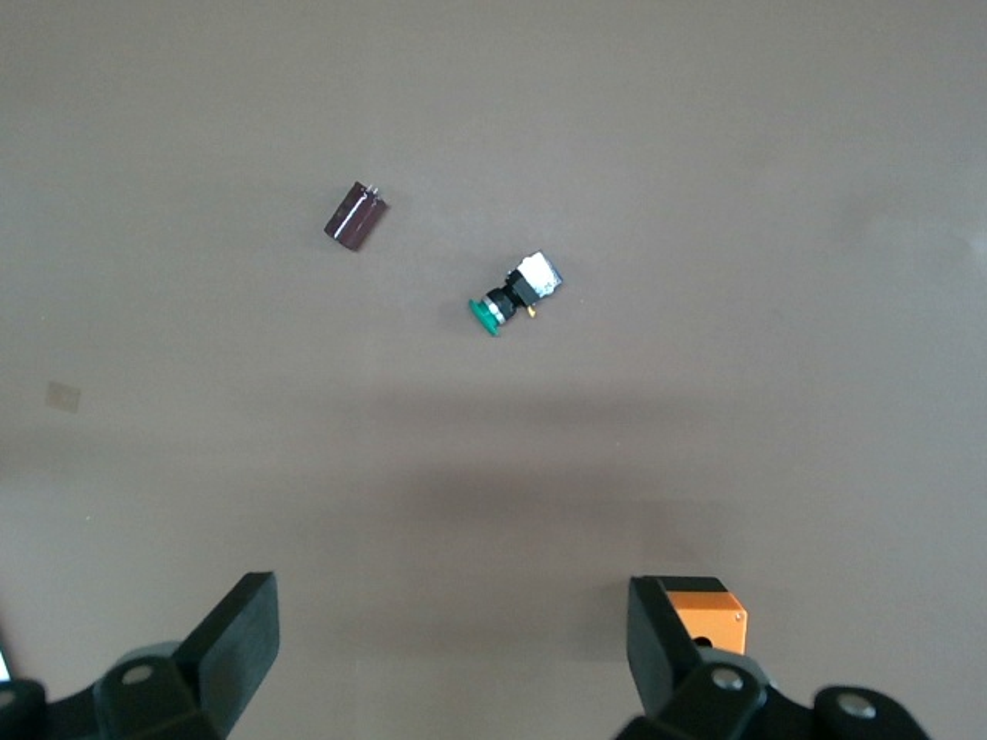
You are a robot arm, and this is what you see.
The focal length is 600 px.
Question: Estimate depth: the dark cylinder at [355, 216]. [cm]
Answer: 50.1 cm

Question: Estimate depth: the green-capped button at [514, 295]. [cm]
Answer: 51.0 cm

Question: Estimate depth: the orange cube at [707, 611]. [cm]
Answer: 51.3 cm

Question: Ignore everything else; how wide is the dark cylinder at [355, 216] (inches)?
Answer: 1.3 in

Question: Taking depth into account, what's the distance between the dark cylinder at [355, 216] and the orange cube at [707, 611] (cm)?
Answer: 45.2 cm

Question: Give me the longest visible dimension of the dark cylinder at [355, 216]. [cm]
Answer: 5.3 cm

